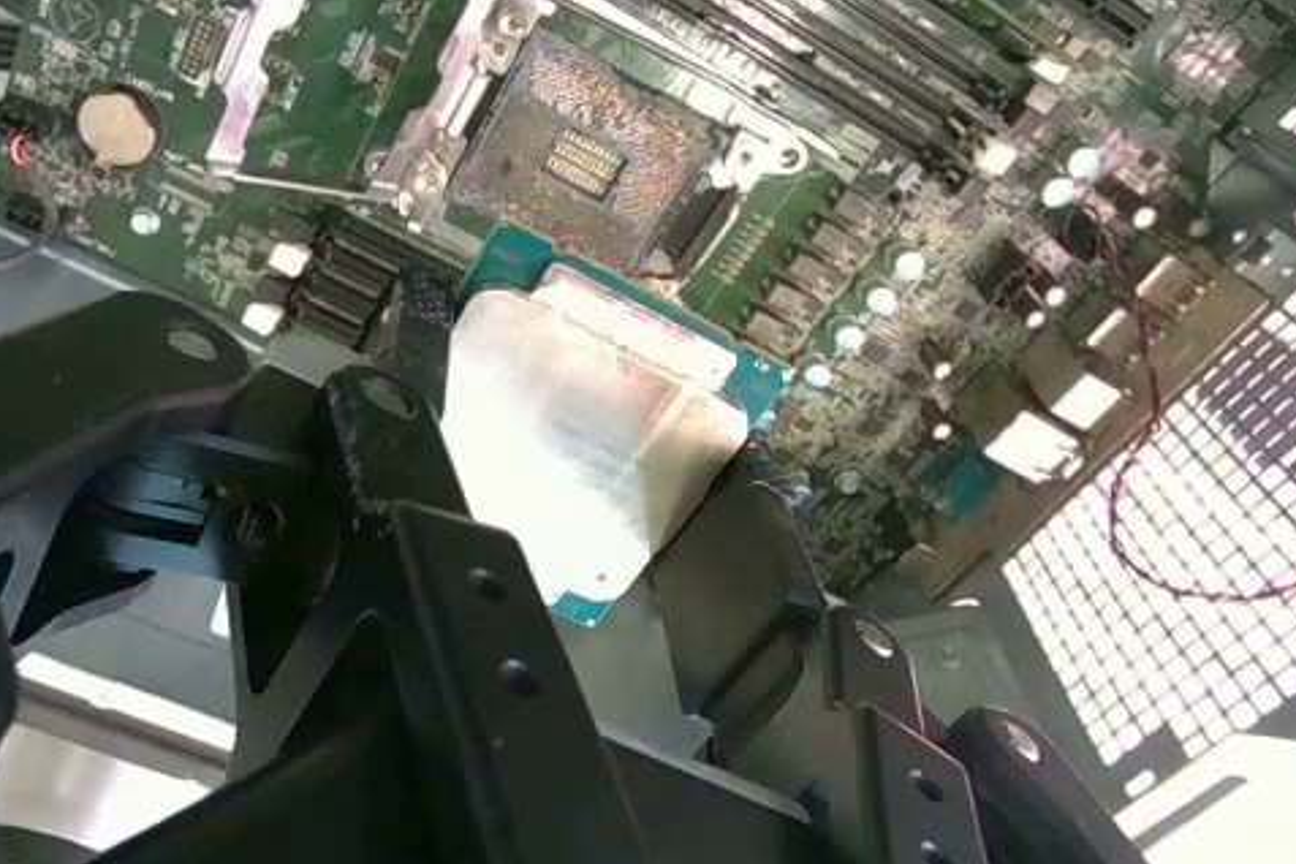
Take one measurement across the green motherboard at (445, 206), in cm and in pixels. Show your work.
Actual span ~ 32.7 cm
Edges: (4, 206), (1204, 206)
Span in the image = 1204 - 4 = 1200 px
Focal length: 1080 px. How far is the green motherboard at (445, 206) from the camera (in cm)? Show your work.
Depth = focal length * actual span / span in the image = 1080 * 32.7 / 1200 = 29.4 cm
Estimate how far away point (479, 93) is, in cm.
27.3
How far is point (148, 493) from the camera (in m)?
0.102
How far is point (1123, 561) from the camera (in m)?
0.280
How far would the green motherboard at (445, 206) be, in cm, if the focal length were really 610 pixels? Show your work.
Depth = focal length * actual span / span in the image = 610 * 32.7 / 1200 = 16.6 cm
